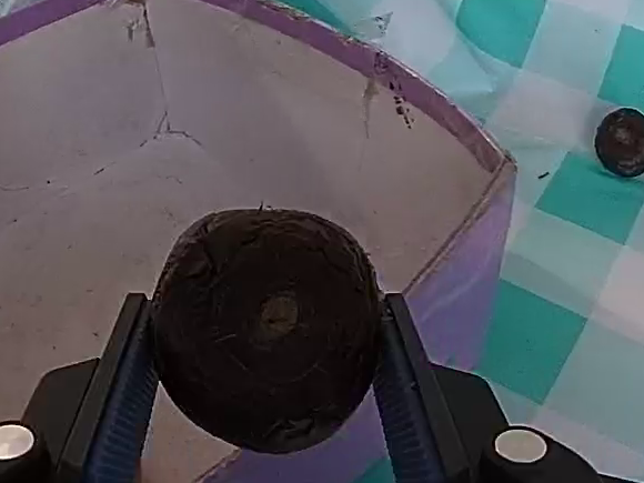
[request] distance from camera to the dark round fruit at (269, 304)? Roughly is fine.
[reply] Its depth is about 11 cm.
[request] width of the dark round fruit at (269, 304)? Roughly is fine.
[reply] I'd put it at 4 cm.
